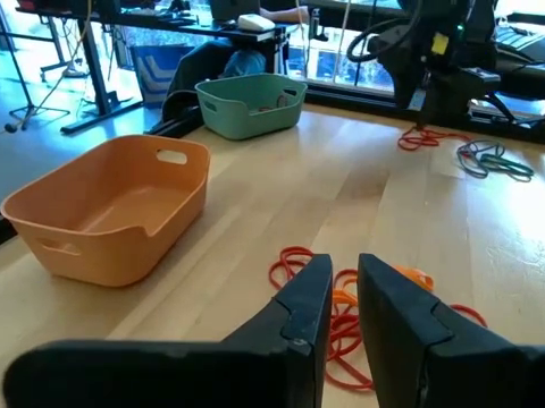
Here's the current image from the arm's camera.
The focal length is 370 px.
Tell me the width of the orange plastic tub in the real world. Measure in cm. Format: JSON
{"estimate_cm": 15}

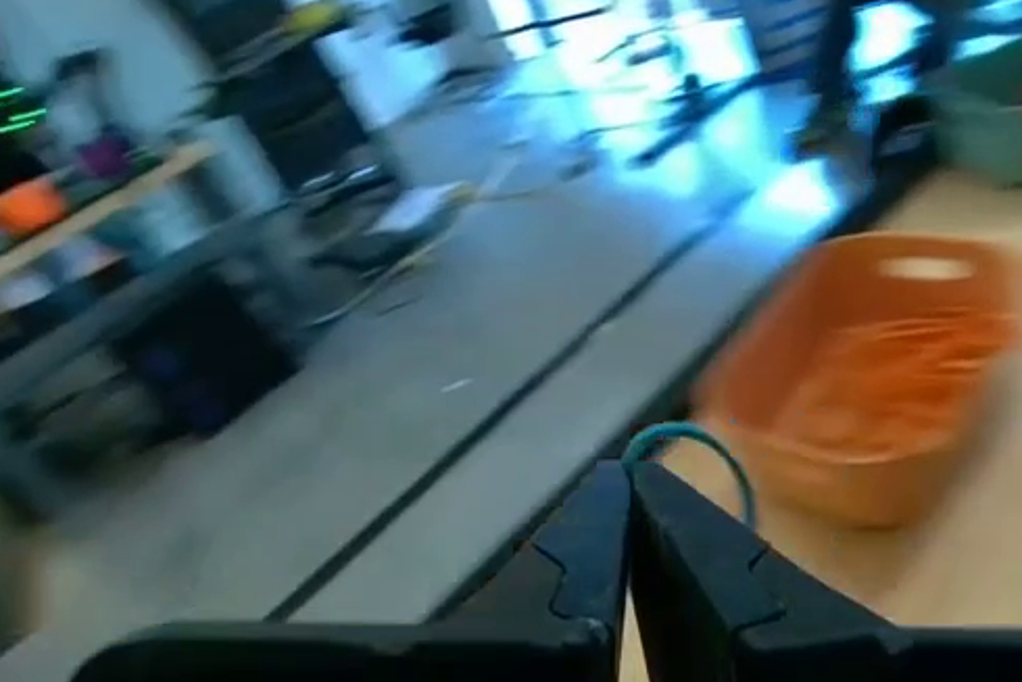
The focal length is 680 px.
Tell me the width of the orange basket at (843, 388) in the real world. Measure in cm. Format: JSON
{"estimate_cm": 11}

